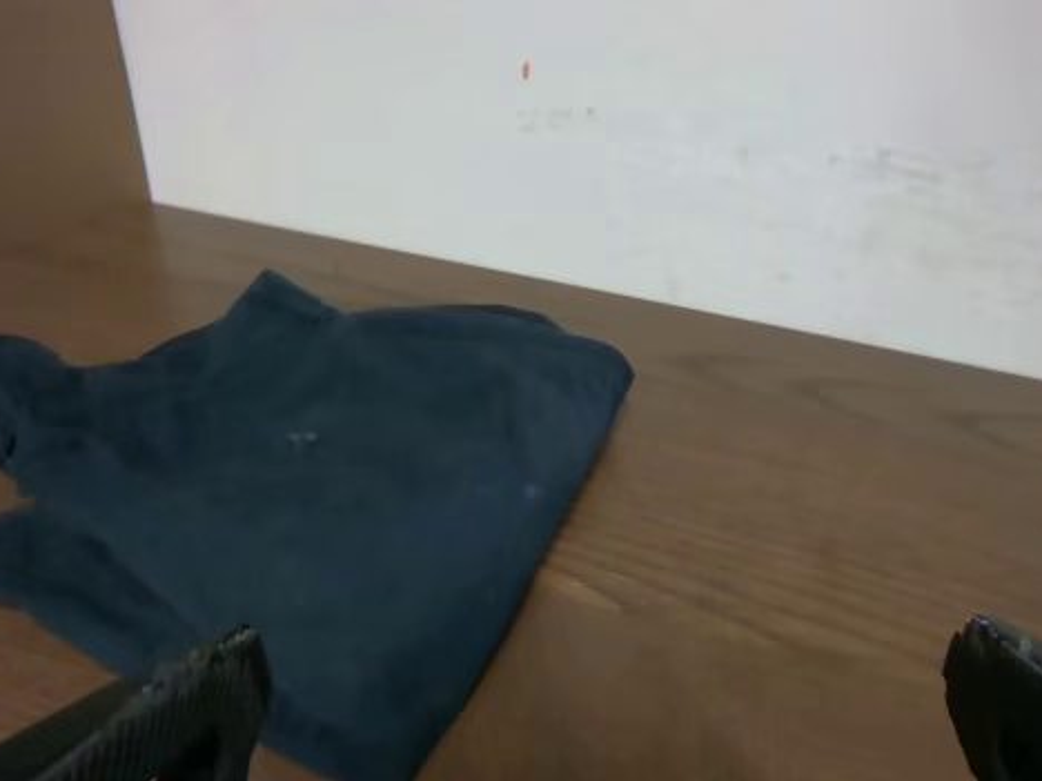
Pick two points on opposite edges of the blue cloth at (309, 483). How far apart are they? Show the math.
Real size ≈ 23.9 cm
Edge pixels: (17, 338), (525, 590)
Size in the image = sqrt((525 - 17)^2 + (590 - 338)^2) = 567 px
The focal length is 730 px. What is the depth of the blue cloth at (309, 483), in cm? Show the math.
Distance = focal length * real size / size in the image = 730 * 23.9 / 567 = 30.8 cm
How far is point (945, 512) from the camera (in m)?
0.416
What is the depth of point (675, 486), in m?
0.405
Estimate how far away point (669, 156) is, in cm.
56.9
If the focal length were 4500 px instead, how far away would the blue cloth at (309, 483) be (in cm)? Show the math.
Distance = focal length * real size / size in the image = 4500 * 23.9 / 567 = 189.7 cm
